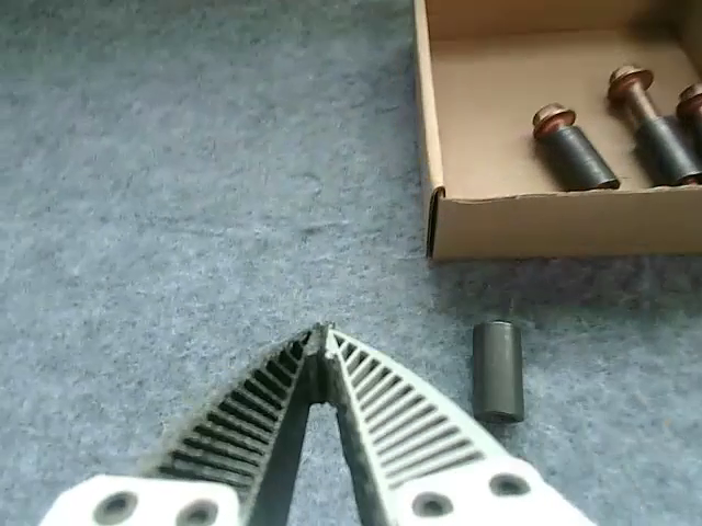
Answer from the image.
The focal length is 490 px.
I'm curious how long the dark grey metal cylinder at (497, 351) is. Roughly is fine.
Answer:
0.04 m
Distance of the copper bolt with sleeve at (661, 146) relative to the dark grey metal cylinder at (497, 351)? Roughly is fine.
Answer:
0.12 m
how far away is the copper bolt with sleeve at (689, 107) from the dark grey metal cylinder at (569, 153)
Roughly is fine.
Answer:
0.07 m
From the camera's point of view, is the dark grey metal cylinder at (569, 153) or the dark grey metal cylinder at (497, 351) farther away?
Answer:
The dark grey metal cylinder at (569, 153)
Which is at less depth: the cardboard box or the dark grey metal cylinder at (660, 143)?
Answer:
The dark grey metal cylinder
